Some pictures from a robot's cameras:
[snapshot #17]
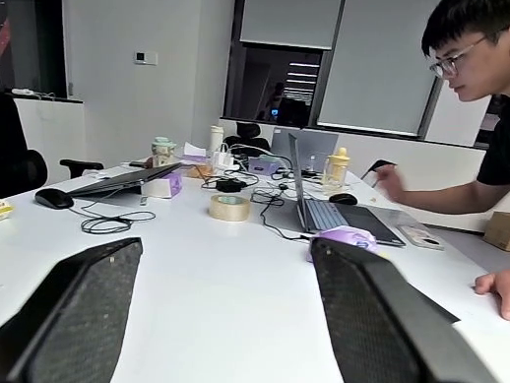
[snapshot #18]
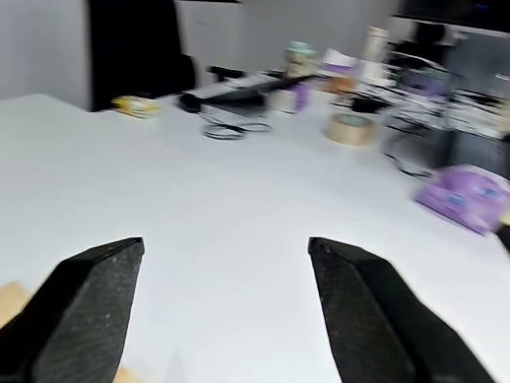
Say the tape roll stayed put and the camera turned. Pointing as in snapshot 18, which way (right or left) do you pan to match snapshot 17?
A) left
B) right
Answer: B
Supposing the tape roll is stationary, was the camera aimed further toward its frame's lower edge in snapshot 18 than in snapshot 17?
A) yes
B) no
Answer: A
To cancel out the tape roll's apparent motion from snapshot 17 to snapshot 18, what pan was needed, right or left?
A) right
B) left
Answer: A
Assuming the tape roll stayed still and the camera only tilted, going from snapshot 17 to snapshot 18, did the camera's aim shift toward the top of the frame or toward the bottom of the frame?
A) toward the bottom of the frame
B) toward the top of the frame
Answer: A
